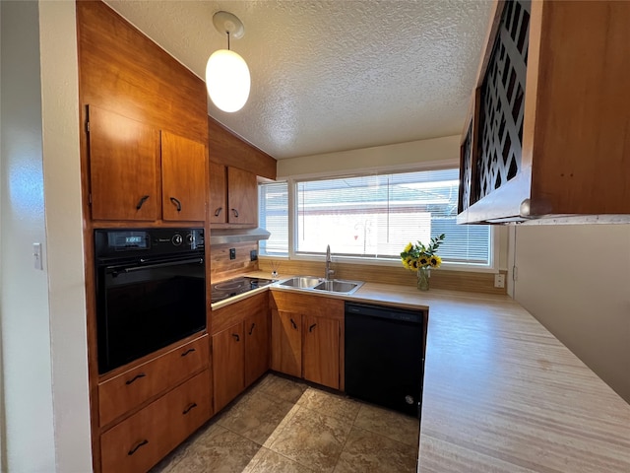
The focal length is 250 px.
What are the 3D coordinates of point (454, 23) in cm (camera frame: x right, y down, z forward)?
(64, -97, 112)

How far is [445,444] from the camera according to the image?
0.65 meters

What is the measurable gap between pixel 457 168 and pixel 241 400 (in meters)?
2.76

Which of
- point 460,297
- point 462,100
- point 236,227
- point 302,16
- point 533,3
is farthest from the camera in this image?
point 236,227

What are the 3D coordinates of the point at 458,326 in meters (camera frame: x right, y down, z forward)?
(0.84, 0.53, 1.45)

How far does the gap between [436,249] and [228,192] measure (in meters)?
1.98

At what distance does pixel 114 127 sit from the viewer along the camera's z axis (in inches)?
48.8

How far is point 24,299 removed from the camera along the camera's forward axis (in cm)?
117

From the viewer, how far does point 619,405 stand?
2.59 ft

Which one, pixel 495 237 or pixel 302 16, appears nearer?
pixel 302 16

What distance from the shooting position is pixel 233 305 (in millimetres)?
2023

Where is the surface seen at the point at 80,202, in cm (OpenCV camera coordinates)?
(-107, -15, 112)

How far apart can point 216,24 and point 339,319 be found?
2099 millimetres

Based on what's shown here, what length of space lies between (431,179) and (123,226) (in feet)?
7.87

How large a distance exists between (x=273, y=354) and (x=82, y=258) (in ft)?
5.95

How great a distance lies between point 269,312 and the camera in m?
2.44

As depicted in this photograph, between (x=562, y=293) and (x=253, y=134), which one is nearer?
(x=562, y=293)

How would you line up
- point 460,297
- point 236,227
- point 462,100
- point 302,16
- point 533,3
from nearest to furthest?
point 533,3 < point 302,16 < point 462,100 < point 460,297 < point 236,227

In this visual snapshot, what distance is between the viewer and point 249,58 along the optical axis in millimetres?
1410

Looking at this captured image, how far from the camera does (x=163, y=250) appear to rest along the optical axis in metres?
1.47

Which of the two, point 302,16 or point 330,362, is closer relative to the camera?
point 302,16

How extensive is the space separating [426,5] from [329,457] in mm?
2508

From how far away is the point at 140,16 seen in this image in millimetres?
1248
